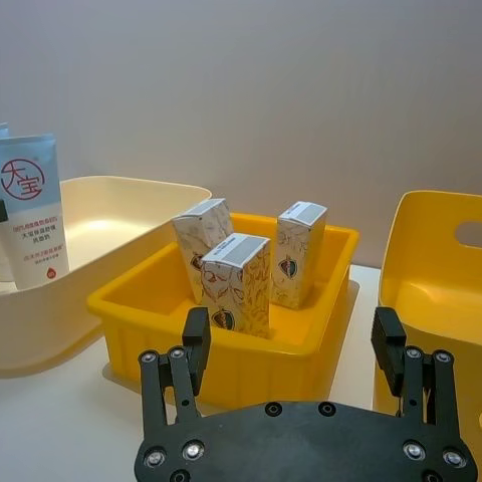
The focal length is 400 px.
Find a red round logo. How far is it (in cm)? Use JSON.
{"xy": [23, 180], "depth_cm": 36.3}
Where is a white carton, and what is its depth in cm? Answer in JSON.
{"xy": [236, 270], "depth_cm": 28.5}
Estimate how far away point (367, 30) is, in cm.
43.5
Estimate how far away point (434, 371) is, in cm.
14.1
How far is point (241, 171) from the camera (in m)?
0.552
